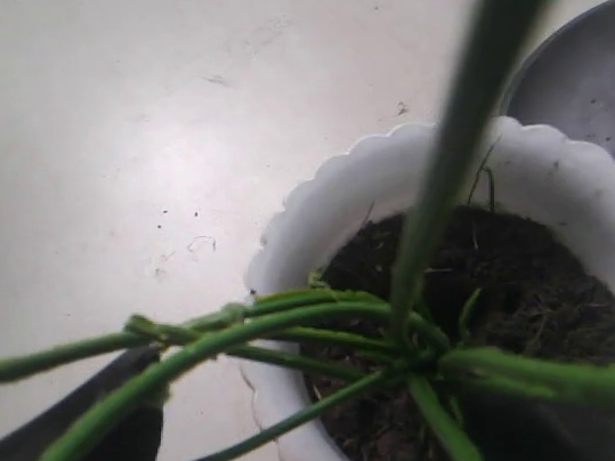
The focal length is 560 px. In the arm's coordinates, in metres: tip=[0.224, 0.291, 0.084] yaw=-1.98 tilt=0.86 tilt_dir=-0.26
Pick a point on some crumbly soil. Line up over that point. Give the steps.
Crumbly soil: at (541, 307)
Going straight down, the gripper lands at: (358, 450)
Error right in the image ≈ 0.060 m
Error up in the image ≈ 0.033 m
Image right, in the arm's axes = (cos(yaw), sin(yaw)) = (cos(-1.98), sin(-1.98)) = (-0.398, -0.917)
Image up, in the arm's axes = (-sin(yaw), cos(yaw)) = (0.917, -0.398)
Move = error right · image right + error up · image up = 0.060 · (-0.398, -0.917) + 0.033 · (0.917, -0.398) = (0.006, -0.068) m
Target = tip + move = (0.224, 0.291) + (0.006, -0.068) = (0.230, 0.223) m
Length of the move = √(0.006² + (-0.068)²) = 0.068 m
Lined up to begin with (within 0.02 m)? 0.068 ≥ 0.02, so no
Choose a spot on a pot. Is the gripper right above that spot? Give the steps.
Pot: at (601, 207)
Going straight down, the gripper lands at: (358, 450)
Error right in the image ≈ 0.077 m
Error up in the image ≈ 0.055 m
Image right, in the arm's axes = (cos(yaw), sin(yaw)) = (cos(-1.98), sin(-1.98)) = (-0.398, -0.917)
Image up, in the arm's axes = (-sin(yaw), cos(yaw)) = (0.917, -0.398)
Move = error right · image right + error up · image up = 0.077 · (-0.398, -0.917) + 0.055 · (0.917, -0.398) = (0.020, -0.092) m
Target = tip + move = (0.224, 0.291) + (0.020, -0.092) = (0.244, 0.199) m
Length of the move = √(0.020² + (-0.092)²) = 0.094 m
Lined up (within 0.02 m)? 0.094 ≥ 0.02, so no
